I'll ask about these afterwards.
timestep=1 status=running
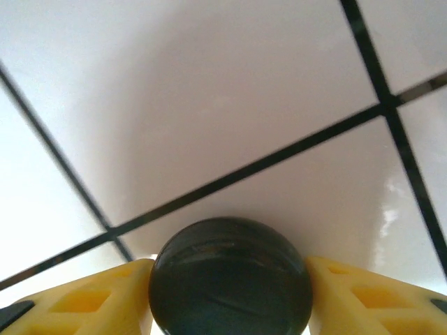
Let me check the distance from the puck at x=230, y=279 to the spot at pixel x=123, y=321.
Just about 1.1 inches.
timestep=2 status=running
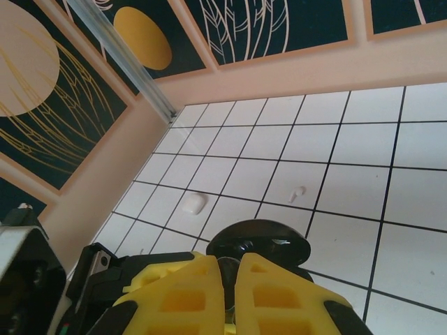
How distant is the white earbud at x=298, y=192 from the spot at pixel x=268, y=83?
It comes to 12.4 inches.
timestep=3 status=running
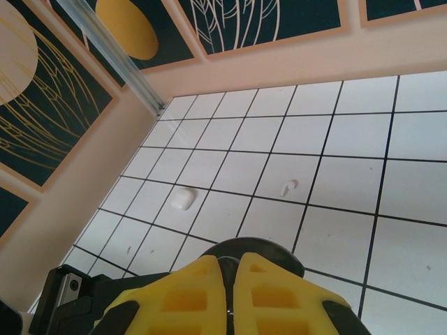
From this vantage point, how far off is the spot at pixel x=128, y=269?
Estimated at 20.8 inches.
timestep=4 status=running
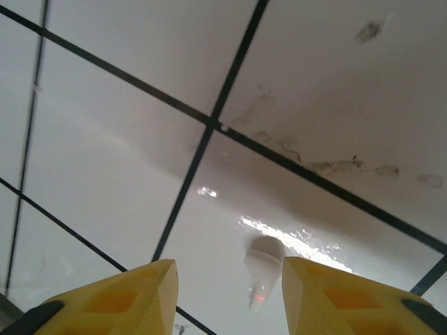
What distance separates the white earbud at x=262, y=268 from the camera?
4.8 inches.
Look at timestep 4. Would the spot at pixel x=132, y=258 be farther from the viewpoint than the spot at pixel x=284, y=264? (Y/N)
Y.
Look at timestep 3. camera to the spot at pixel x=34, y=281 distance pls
Close to 25.3 inches.
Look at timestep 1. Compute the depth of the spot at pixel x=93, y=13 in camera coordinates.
Close to 3.0 inches.
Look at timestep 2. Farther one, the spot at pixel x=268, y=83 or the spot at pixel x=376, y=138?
The spot at pixel x=268, y=83.
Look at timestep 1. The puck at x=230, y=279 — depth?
Around 3.0 inches.
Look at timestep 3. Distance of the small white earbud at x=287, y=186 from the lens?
Its depth is about 18.8 inches.
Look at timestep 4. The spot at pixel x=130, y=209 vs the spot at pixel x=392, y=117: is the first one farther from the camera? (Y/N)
Y.
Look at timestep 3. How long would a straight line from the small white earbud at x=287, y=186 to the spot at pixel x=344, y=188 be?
~3.6 inches
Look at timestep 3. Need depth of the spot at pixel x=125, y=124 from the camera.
It's roughly 32.7 inches from the lens.
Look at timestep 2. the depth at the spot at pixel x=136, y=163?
Approximately 32.4 inches.
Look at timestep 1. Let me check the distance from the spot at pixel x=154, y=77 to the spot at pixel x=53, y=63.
Close to 1.3 inches.
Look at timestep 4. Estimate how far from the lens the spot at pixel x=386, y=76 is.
It's about 3.5 inches away.
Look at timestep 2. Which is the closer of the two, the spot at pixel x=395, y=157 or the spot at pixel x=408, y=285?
Should be the spot at pixel x=408, y=285.
